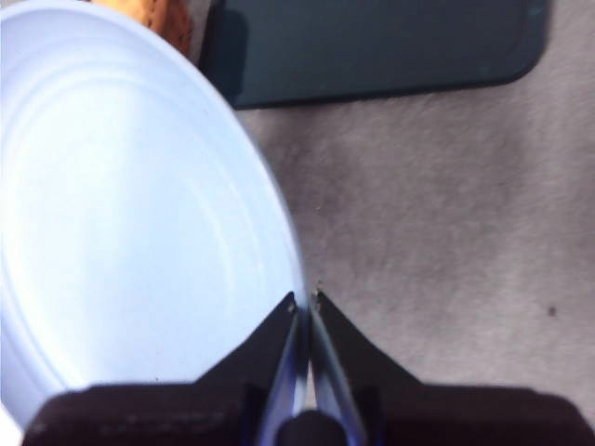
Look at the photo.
| closest between the point at <298, 360> and the point at <380, 117> | The point at <298, 360>. |
| closer to camera (the point at <24, 291> vs the point at <359, 15>) | The point at <24, 291>. |
| distance camera to the point at <540, 131> | 23.9 centimetres. |
| the point at <379, 177> vs the point at <249, 85> closest | The point at <379, 177>. |
